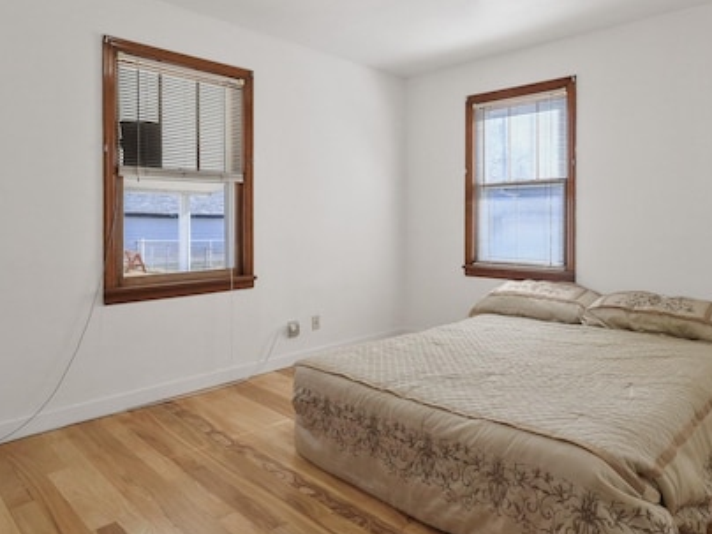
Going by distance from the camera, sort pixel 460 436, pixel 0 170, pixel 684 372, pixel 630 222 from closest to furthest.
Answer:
1. pixel 460 436
2. pixel 684 372
3. pixel 0 170
4. pixel 630 222

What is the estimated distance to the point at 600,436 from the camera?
1737 mm

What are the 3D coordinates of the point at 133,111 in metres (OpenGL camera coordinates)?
(-1.43, 1.01, -3.40)

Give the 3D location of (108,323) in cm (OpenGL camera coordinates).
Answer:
(-153, -34, -336)

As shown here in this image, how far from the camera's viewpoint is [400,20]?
3565mm

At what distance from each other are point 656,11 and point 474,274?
7.93 ft

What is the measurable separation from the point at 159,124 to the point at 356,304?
2.25 meters

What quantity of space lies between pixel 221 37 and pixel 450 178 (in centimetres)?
227

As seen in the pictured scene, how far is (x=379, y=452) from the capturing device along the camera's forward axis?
7.42 ft

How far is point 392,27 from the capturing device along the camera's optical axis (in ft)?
12.2

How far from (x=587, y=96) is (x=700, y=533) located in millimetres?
2988

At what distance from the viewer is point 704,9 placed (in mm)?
3123

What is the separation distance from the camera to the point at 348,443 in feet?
7.92

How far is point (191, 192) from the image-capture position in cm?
375

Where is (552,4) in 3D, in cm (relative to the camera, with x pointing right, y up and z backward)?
(130, 173, -321)

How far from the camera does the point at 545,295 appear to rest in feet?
12.2

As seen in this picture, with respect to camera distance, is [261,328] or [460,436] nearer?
[460,436]

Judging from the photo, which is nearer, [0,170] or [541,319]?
[0,170]

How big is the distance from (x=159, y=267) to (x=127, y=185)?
59 centimetres

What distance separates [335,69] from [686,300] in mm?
3271

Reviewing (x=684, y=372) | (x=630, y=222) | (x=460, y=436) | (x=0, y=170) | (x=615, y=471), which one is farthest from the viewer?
(x=630, y=222)

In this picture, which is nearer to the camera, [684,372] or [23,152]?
[684,372]

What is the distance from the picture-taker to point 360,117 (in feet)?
15.3
